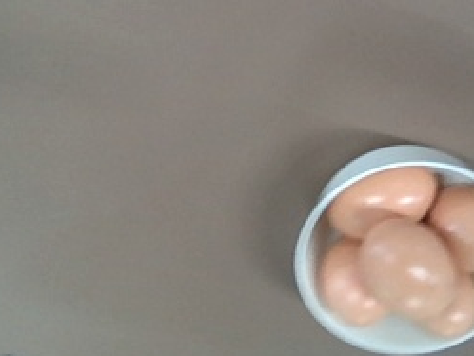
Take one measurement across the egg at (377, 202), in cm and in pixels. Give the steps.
True size ≈ 5.8 cm
Opposite edges: (330, 218), (437, 183)
Apparent size = √((437 − 330)² + (218 − 183)²) = 113 px
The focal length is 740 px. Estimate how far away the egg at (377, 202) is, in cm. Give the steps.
Distance = focal length × true size ÷ apparent size = 740 × 5.8 ÷ 113 = 38.0 cm
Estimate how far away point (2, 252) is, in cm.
43.8
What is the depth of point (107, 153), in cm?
41.1
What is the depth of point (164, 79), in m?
0.394
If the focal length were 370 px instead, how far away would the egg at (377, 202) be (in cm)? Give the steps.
Distance = focal length × true size ÷ apparent size = 370 × 5.8 ÷ 113 = 19.0 cm
